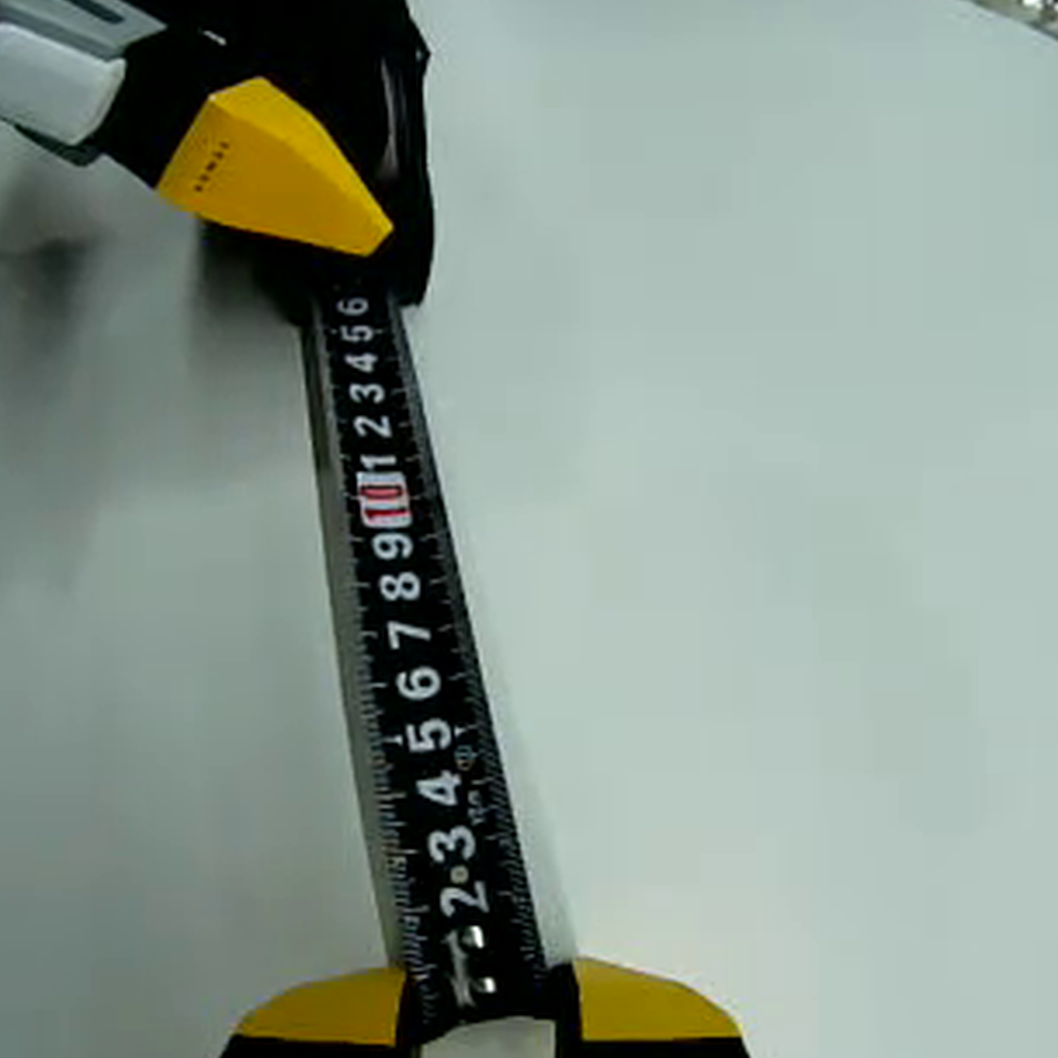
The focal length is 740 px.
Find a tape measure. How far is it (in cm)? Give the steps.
Pixel: (421, 726)
Endpoints: (345, 667), (473, 639)
Apparent size = √((473 − 345)² + (667 − 639)²) = 131 px
Real size ≈ 2.3 cm
Depth = focal length × real size / apparent size = 740 × 2.3 / 131 = 13.0 cm
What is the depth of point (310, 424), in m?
0.170
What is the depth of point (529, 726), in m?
0.145
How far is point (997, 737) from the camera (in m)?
0.145
